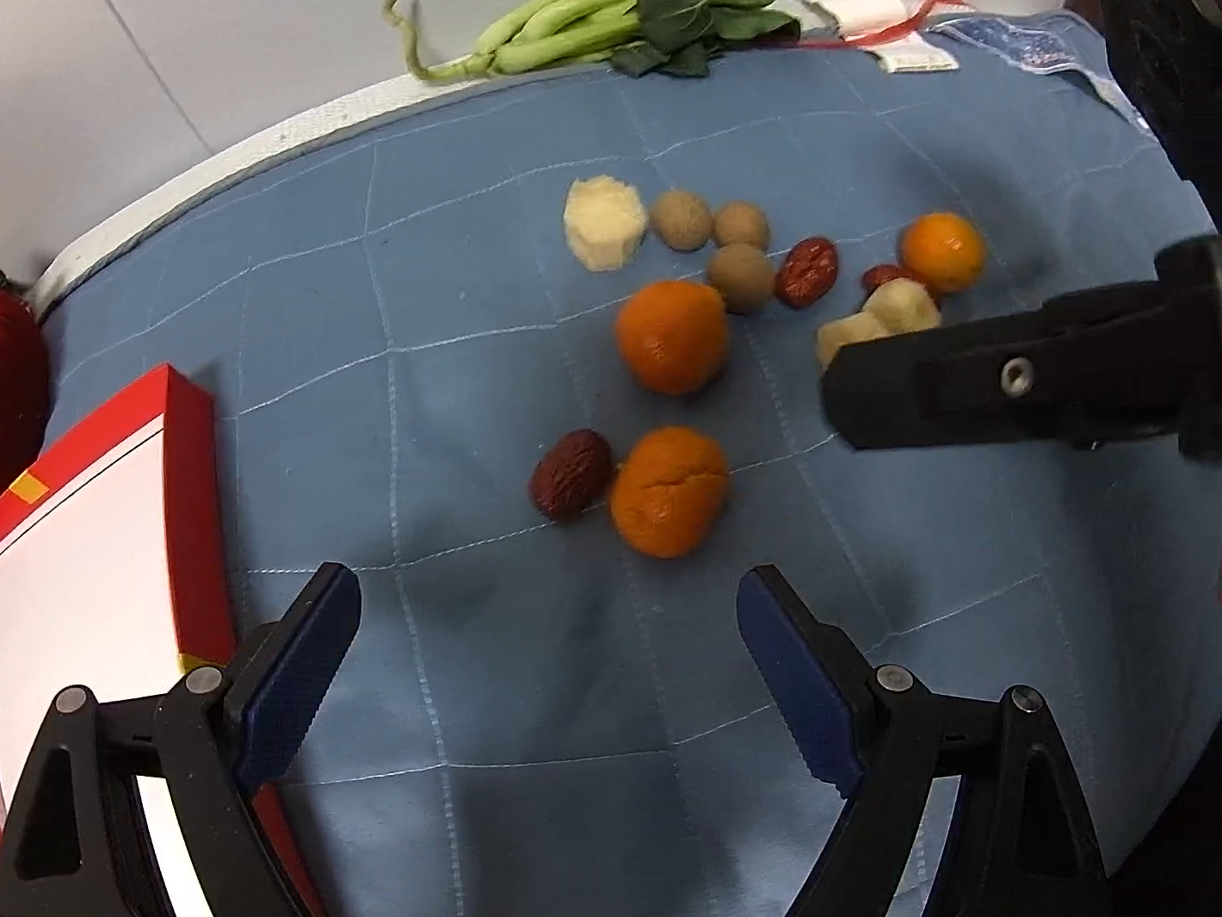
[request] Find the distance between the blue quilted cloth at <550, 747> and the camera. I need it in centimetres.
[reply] About 11.9 cm from the camera.
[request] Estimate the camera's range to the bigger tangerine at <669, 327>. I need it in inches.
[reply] 5.6 in from the camera.
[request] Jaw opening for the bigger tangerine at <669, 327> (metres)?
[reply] That'd be about 0.032 m.
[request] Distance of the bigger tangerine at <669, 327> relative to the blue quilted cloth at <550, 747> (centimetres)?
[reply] About 11.8 cm, straight-line.
